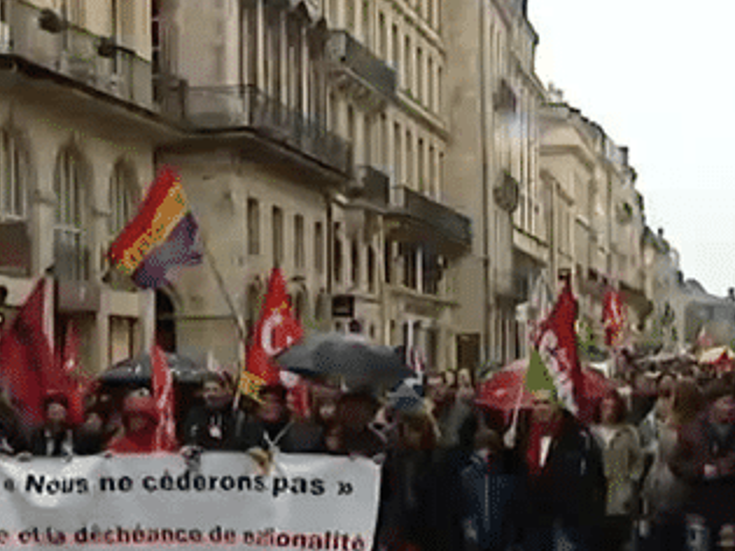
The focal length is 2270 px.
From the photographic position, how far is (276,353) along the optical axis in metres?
19.5

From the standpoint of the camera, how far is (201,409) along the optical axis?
669 inches

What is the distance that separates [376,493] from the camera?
45.5ft

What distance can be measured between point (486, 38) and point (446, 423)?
61266 millimetres

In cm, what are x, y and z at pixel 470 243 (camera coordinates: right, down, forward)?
(346, -106, 7654)

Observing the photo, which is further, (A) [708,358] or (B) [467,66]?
(B) [467,66]

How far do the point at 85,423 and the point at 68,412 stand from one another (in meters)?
0.82

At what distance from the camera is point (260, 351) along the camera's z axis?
18.5m

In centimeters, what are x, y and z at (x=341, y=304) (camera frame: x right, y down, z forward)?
(-60, 68, 5259)

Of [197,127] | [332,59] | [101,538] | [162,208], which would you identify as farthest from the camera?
[332,59]

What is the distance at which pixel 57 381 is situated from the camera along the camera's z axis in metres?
16.3

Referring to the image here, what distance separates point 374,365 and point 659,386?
412cm

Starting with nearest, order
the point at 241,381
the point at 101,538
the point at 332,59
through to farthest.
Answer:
the point at 101,538 → the point at 241,381 → the point at 332,59

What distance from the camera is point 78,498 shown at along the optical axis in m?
14.2

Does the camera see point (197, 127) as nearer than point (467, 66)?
Yes

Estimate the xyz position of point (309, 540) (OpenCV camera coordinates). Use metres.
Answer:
(-0.36, 1.63, 13.88)

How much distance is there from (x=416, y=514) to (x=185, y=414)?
4523mm

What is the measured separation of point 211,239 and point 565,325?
31359 millimetres

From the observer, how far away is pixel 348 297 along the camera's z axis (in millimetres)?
53476

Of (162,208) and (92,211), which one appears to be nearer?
(162,208)

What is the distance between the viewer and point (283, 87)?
167 ft

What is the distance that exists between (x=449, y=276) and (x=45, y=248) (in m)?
40.7

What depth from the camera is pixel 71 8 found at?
38.7 meters
